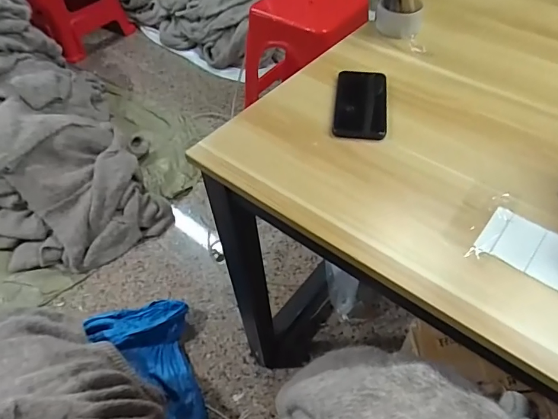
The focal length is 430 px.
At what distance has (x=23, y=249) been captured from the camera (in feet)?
4.309

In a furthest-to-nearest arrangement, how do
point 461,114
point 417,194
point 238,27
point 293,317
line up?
1. point 238,27
2. point 293,317
3. point 461,114
4. point 417,194

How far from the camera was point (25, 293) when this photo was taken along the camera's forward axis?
127.2 cm

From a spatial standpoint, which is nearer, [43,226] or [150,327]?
[150,327]

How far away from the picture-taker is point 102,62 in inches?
78.92

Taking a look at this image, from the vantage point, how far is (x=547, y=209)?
1.701 feet

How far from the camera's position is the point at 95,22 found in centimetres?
200.9

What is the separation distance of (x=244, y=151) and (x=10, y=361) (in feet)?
1.959

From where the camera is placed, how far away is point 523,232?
1.585 feet

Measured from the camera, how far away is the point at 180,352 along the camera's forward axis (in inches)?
44.46

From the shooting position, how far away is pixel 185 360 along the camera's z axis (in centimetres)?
111.6

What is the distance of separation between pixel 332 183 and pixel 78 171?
103.5cm

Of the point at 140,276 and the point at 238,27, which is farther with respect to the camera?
the point at 238,27

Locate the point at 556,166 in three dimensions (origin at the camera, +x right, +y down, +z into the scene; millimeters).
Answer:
(370, -57, 554)

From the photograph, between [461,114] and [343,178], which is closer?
[343,178]

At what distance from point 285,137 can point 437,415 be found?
39.1 cm

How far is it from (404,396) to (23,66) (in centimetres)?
156.3

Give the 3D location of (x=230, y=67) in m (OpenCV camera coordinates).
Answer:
(-0.211, -0.619, 1.893)

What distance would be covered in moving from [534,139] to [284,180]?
0.357 metres

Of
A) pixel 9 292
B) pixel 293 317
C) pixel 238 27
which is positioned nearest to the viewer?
pixel 293 317

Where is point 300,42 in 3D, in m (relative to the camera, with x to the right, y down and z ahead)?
(0.070, -0.521, 1.337)

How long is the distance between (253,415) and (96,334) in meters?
0.452

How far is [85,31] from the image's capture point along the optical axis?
6.603 ft
